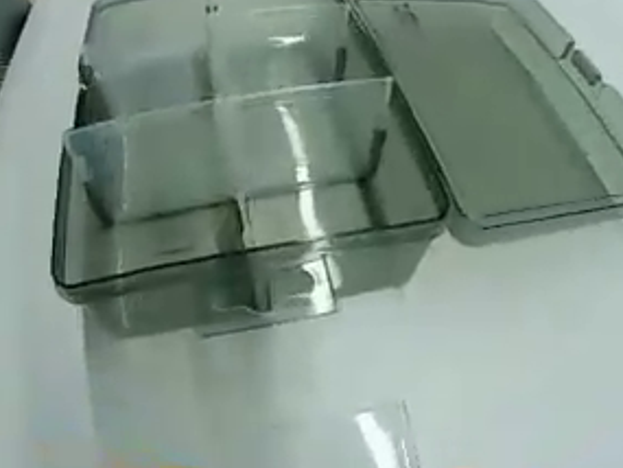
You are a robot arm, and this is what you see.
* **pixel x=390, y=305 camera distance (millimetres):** 165
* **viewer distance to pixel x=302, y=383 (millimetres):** 149
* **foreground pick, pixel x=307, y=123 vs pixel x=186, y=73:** pixel x=307, y=123
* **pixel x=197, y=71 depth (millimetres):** 229
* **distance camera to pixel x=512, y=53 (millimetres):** 233
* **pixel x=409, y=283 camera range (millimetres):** 170
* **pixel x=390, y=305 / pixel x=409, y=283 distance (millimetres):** 12
